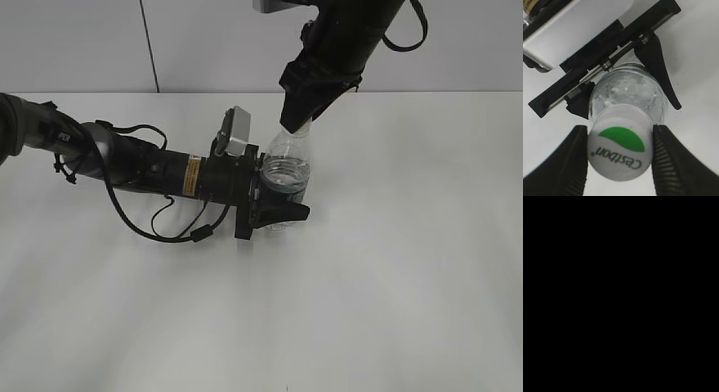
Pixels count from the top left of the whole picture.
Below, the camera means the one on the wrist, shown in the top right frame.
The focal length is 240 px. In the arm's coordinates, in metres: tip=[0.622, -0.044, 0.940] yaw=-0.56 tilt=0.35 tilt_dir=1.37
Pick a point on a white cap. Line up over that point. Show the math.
White cap: at (620, 150)
Going straight down, the gripper lands at: (620, 143)
Error right in the picture: about 0.002 m
Error up in the picture: about 0.004 m
Picture right, in the arm's axes = (cos(yaw), sin(yaw)) = (cos(-0.56), sin(-0.56)) = (0.847, -0.531)
Picture up, in the arm's axes = (-sin(yaw), cos(yaw)) = (0.531, 0.847)
Move = error right * picture right + error up * picture up = 0.002 * (0.847, -0.531) + 0.004 * (0.531, 0.847) = (0.004, 0.002) m
Target = tip + move = (0.622, -0.044) + (0.004, 0.002) = (0.626, -0.042) m
Length of the move = sqrt(0.004^2 + 0.002^2) = 0.004 m
Lined up to begin with (within 0.02 m)? 0.004 < 0.02, so yes
